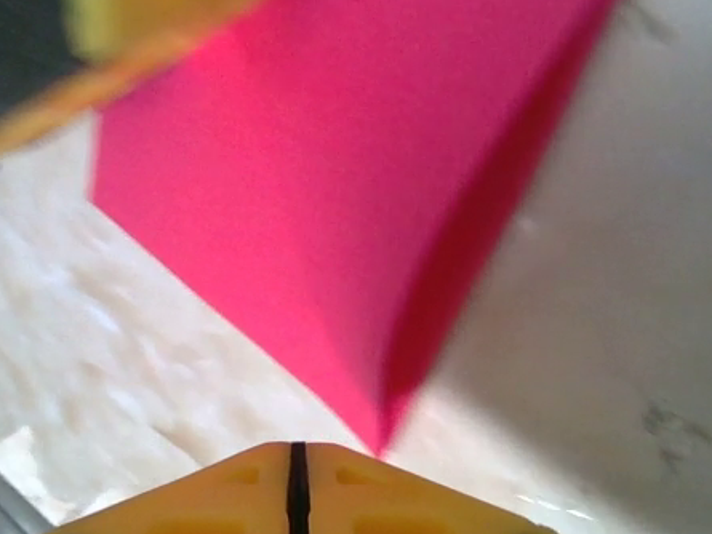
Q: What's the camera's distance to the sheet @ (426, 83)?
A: Its depth is about 9cm.
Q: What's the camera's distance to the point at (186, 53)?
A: Its depth is about 11cm.
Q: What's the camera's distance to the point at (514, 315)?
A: Its depth is about 10cm.
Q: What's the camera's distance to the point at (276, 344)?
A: Its depth is about 13cm.
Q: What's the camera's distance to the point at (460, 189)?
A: Its depth is about 9cm.
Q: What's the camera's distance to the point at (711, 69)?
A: Its depth is about 7cm.
